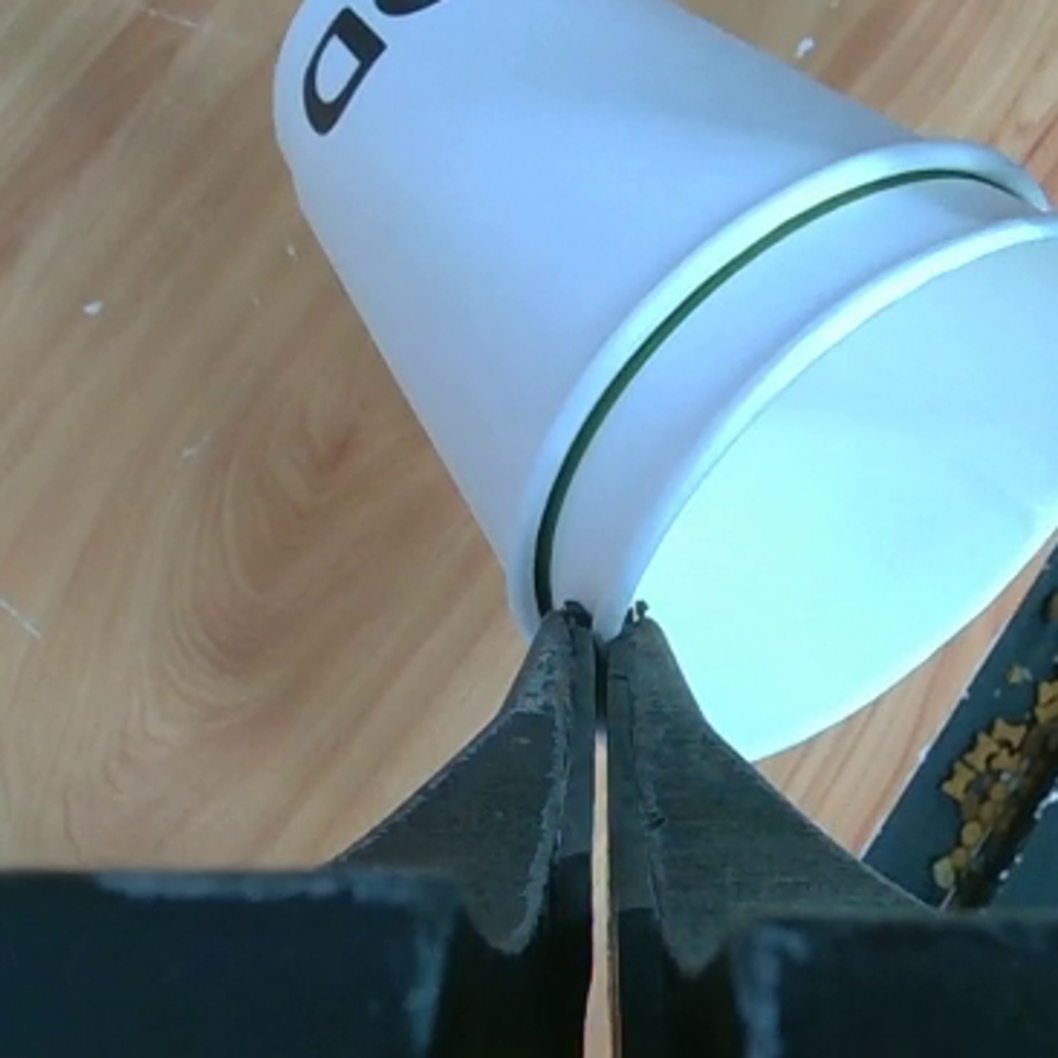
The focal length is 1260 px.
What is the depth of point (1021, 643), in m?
0.357
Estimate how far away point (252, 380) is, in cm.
29.9
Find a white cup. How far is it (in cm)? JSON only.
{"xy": [761, 342], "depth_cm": 12.6}
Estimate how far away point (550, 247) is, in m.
0.145
